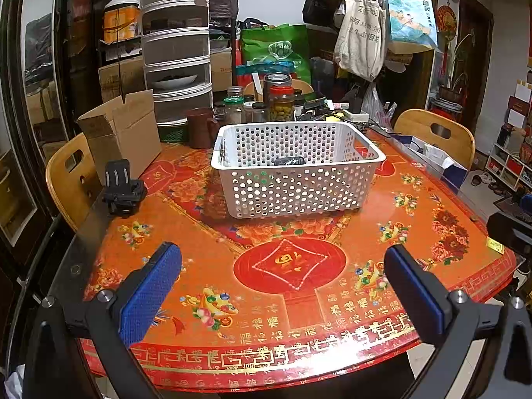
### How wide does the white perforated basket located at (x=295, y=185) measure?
28.1 centimetres

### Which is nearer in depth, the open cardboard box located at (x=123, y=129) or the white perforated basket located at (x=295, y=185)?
the white perforated basket

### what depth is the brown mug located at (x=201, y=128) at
68.3 centimetres

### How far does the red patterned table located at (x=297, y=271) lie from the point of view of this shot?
34.9 centimetres

